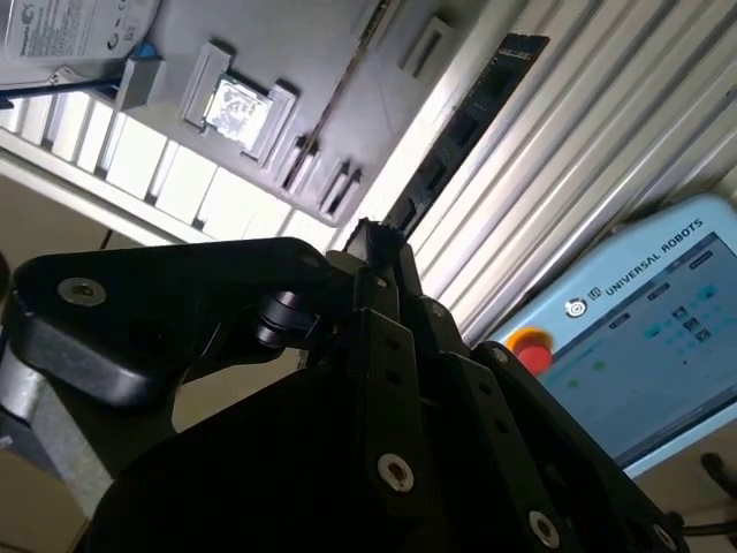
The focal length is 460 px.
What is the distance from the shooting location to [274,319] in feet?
0.341

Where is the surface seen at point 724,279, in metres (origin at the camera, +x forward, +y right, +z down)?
(0.344, 0.273, 0.003)

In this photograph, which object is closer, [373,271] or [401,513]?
[401,513]

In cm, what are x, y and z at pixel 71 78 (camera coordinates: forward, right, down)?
(23.7, -15.6, -10.4)

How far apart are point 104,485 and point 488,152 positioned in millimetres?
320

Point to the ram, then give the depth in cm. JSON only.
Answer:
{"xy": [463, 121], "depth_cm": 14.9}

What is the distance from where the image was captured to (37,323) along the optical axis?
0.210 feet

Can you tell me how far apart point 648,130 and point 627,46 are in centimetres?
6.1

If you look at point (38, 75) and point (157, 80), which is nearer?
point (38, 75)

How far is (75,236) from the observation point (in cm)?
36.9

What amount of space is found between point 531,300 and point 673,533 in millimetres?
299

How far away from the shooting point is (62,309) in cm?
6.7

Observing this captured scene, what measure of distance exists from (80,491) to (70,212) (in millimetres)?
362

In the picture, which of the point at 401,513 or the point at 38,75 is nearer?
the point at 401,513

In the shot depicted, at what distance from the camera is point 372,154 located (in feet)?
1.076

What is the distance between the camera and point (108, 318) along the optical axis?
70 mm

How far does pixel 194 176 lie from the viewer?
342mm

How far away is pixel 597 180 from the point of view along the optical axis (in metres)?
0.339
